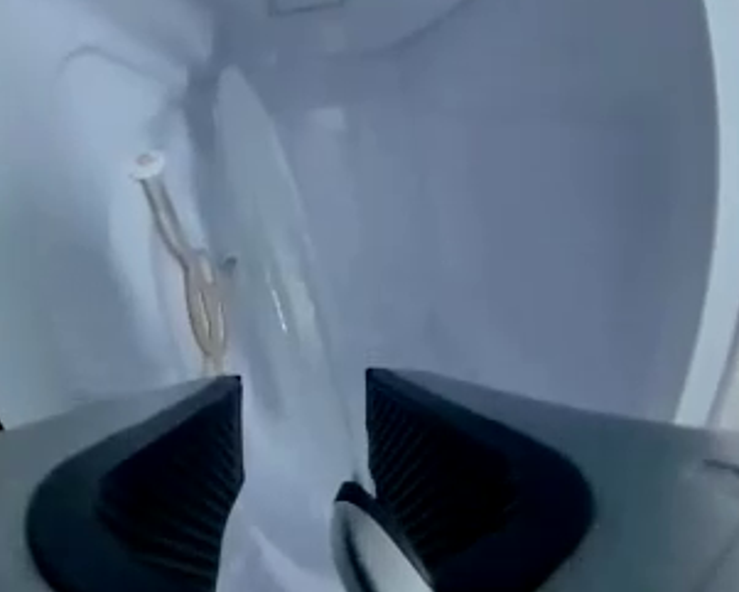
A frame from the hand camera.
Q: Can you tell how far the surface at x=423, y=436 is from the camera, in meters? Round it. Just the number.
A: 0.08
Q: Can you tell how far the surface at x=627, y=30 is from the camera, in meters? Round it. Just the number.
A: 0.10
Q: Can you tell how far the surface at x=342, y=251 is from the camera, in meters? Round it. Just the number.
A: 0.30
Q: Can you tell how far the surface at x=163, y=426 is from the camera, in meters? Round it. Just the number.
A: 0.07
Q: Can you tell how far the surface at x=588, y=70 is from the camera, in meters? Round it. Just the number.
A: 0.12
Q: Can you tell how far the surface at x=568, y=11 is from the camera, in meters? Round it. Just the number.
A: 0.11
